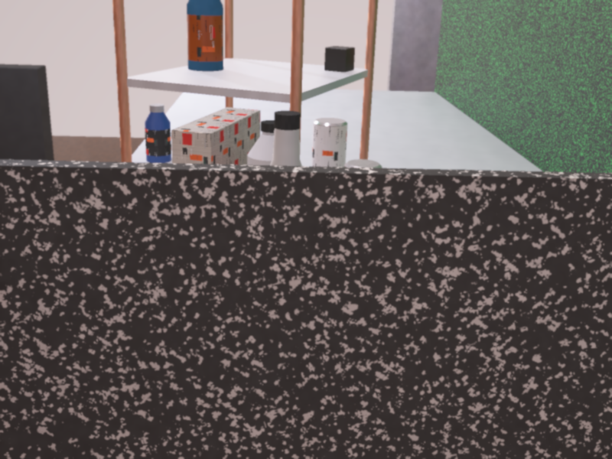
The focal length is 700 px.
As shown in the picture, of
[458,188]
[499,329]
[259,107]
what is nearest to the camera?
[458,188]

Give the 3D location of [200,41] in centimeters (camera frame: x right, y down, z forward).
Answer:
(-16.4, -29.2, 109.4)

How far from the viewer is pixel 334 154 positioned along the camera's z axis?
1332mm

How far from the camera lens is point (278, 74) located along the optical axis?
110.3 centimetres

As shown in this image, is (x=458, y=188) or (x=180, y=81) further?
(x=180, y=81)

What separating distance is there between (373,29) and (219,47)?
0.868 ft

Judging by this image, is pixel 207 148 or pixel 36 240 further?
pixel 207 148

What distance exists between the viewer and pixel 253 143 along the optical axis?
3.951ft

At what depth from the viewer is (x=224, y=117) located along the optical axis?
1.143 m

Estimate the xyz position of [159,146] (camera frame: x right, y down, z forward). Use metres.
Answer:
(-0.305, -0.173, 1.465)

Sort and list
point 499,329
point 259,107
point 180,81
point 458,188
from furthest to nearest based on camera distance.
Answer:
point 259,107
point 180,81
point 499,329
point 458,188

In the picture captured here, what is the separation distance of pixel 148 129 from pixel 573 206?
1.034m

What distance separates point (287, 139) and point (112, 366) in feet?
1.036

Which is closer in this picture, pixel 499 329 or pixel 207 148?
pixel 499 329

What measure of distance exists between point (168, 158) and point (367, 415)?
0.945m

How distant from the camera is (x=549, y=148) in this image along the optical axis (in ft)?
4.869

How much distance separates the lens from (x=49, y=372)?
643mm

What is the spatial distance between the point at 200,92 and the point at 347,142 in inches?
31.17

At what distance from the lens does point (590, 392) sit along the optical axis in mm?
672

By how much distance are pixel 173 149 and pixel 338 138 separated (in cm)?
38.0

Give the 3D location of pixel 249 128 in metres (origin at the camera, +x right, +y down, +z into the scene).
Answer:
(-0.094, -0.168, 1.178)

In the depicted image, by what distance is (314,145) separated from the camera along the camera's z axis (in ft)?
4.400

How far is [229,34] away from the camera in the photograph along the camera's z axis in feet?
4.197
